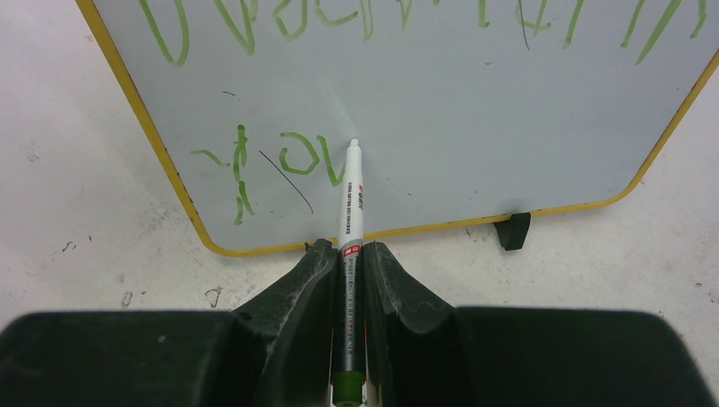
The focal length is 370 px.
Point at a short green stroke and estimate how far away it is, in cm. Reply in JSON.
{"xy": [175, 63], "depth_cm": 15.6}
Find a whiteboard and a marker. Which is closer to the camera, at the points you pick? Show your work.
Whiteboard: at (508, 101), depth ≈ 19.6 cm
Marker: at (348, 339), depth ≈ 10.6 cm
Comparison: 10.6 < 19.6
Answer: marker
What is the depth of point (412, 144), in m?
0.21
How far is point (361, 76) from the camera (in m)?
0.17
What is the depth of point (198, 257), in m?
0.27
